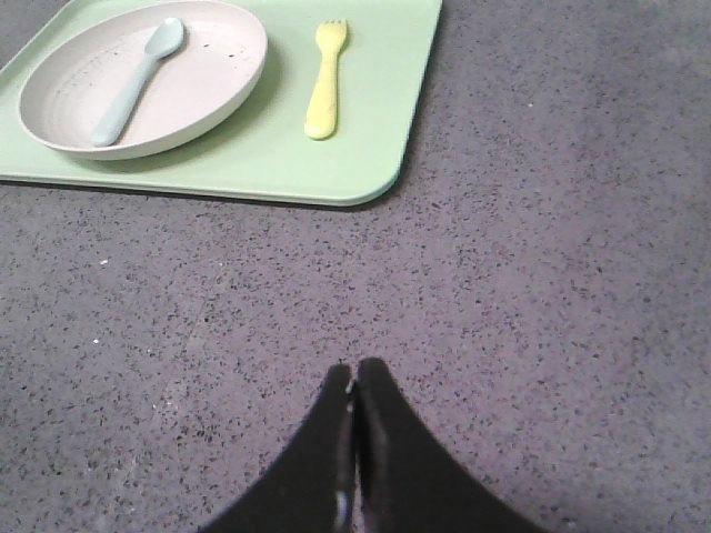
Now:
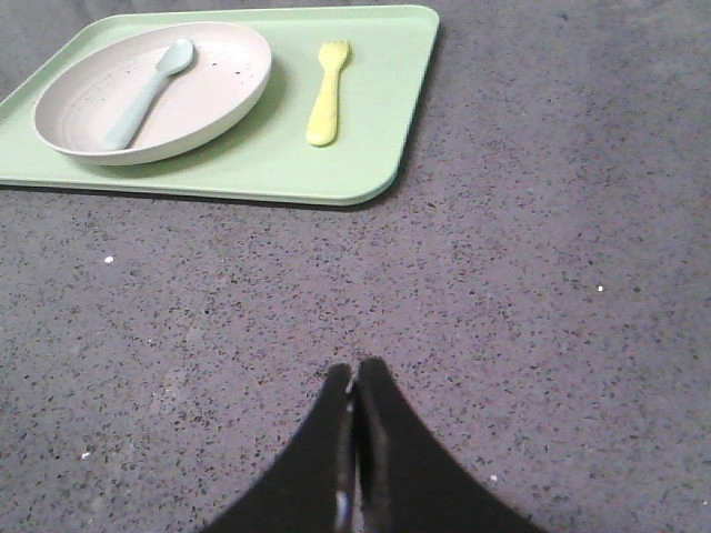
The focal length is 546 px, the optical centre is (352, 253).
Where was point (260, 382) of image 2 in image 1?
[263, 395]
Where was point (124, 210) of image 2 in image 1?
[118, 208]
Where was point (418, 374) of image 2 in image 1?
[423, 388]
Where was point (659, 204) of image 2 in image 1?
[669, 207]
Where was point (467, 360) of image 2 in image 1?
[473, 373]
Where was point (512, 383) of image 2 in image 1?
[520, 399]
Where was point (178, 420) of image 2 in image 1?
[180, 435]
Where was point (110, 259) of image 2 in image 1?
[105, 261]
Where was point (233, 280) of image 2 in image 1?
[233, 285]
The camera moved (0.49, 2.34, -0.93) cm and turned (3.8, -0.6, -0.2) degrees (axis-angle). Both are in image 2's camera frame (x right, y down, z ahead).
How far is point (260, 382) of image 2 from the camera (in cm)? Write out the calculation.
Same point in image 1: (263, 395)
Lens distortion: small
Corrected for the turn = (263, 395) rotated by (-3.8, 0.6, 0.2) degrees = (267, 434)
Disparity in y = 434 - 382 = 52 px
Pixels from centre = 434 - 253 = 181 px
Depth = (focal length * move down - pixels from centre * move ahead) / disparity = (546 * 2.34 - 181 * (-0.93)) / 52 = (1277.64 - (-168.33)) / 52 = 1445.97 / 52 = 27.8 cm
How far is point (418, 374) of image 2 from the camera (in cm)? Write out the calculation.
Same point in image 1: (423, 388)
Lens distortion: small
Corrected for the turn = (423, 388) rotated by (-3.8, 0.6, 0.2) degrees = (430, 428)
Disparity in y = 428 - 374 = 54 px
Pixels from centre = 428 - 253 = 175 px
Depth = (focal length * move down - pixels from centre * move ahead) / disparity = (546 * 2.34 - 175 * (-0.93)) / 54 = (1277.64 - (-162.75)) / 54 = 1440.39 / 54 = 26.7 cm
